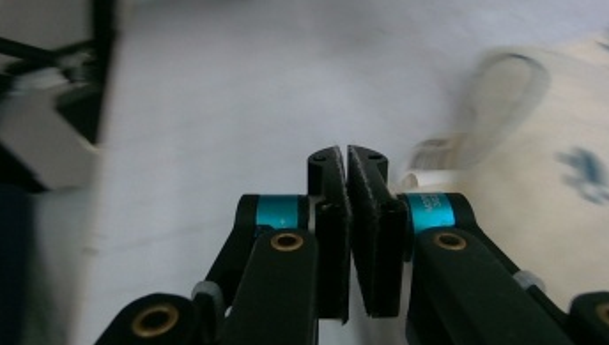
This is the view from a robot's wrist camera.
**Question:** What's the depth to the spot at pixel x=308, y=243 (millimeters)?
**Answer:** 69

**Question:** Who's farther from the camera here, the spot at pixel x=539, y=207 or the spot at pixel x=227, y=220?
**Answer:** spot at pixel x=227, y=220

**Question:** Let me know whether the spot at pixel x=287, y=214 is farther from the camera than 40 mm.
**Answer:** Yep.

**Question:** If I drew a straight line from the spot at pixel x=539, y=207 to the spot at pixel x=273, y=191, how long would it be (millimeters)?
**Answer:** 100

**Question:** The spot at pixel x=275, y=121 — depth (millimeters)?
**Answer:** 185

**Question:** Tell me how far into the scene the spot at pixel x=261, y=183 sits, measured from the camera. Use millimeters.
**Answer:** 168

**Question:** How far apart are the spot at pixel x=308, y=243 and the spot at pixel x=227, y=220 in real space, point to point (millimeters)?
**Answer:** 99

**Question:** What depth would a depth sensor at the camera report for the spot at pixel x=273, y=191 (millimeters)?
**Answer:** 164

